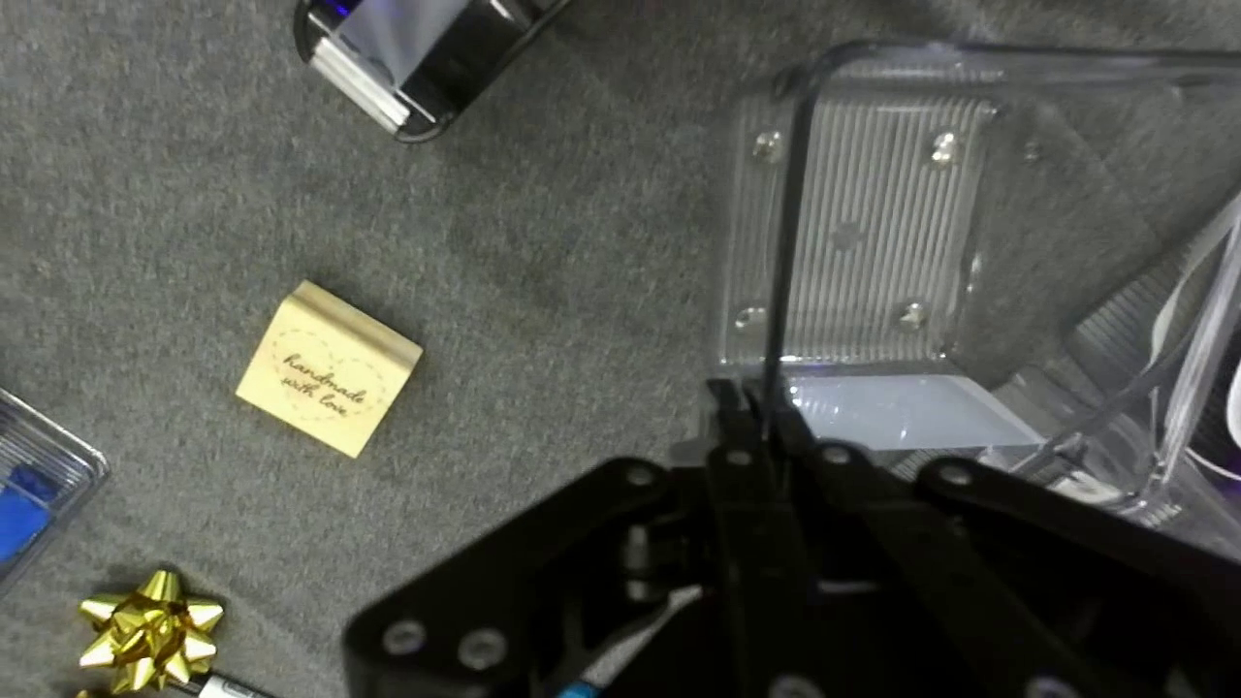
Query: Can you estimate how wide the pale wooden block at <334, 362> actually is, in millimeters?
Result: 54 millimeters
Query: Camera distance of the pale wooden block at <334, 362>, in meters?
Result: 0.279 meters
